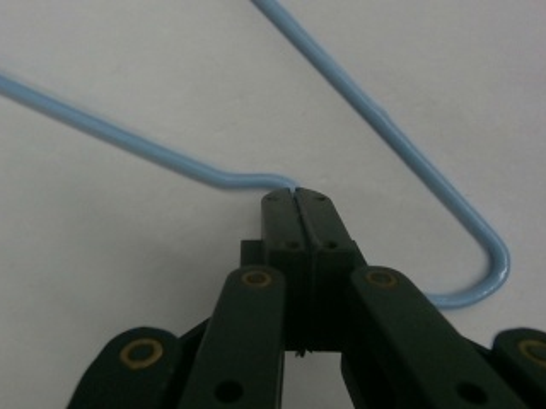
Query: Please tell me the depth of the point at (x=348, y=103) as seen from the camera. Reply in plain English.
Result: The camera is separated from the point at (x=348, y=103) by 122 mm.
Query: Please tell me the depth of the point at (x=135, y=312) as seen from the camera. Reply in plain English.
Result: The camera is separated from the point at (x=135, y=312) by 114 mm.
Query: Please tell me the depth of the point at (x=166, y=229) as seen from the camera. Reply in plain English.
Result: The camera is separated from the point at (x=166, y=229) by 117 mm.
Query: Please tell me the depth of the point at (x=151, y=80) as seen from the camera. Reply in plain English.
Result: The camera is separated from the point at (x=151, y=80) by 119 mm.
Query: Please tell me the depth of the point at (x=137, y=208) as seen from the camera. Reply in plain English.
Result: The camera is separated from the point at (x=137, y=208) by 117 mm.
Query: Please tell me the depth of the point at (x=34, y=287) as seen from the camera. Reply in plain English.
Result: The camera is separated from the point at (x=34, y=287) by 114 mm.
